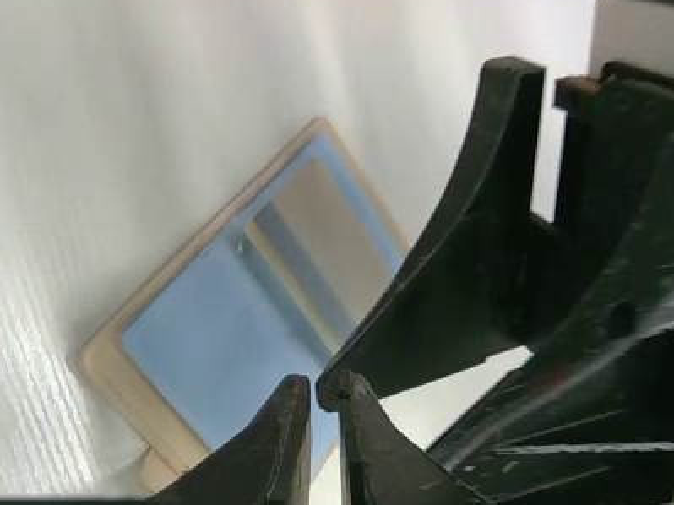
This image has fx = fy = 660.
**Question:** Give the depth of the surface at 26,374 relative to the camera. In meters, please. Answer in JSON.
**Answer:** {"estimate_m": 0.195}

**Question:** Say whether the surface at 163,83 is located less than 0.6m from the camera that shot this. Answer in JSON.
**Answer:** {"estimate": true}

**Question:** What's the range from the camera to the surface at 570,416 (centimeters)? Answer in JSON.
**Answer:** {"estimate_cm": 16.6}

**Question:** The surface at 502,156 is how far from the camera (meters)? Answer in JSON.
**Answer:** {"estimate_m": 0.199}

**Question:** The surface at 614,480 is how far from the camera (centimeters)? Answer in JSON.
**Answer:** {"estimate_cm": 17.6}

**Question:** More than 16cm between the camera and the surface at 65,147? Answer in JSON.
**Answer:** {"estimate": true}

